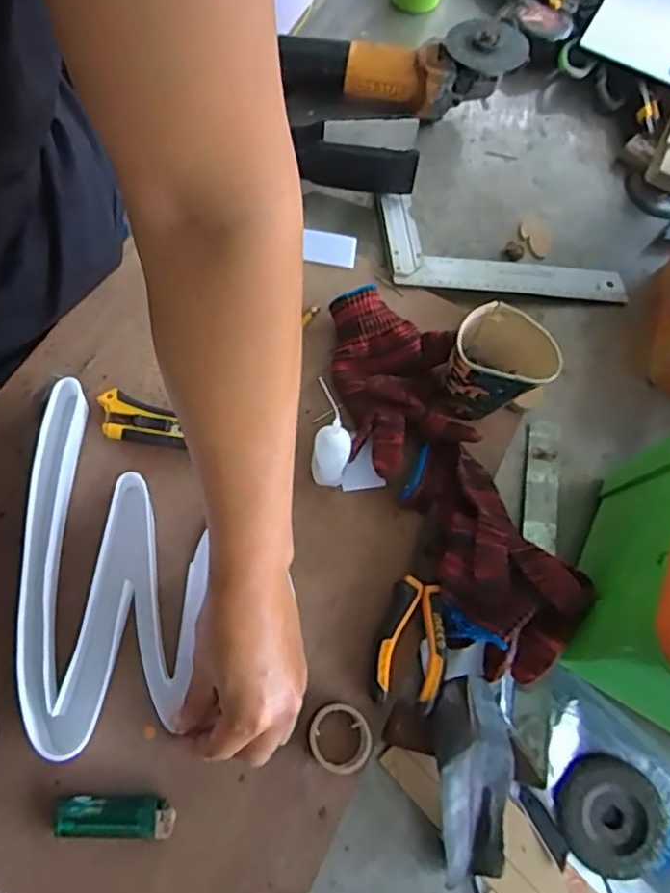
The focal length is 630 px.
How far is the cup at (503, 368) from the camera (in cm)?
54.4
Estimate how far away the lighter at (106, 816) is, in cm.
43.5
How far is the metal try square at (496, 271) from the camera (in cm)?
66.7
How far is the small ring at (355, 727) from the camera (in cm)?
46.1
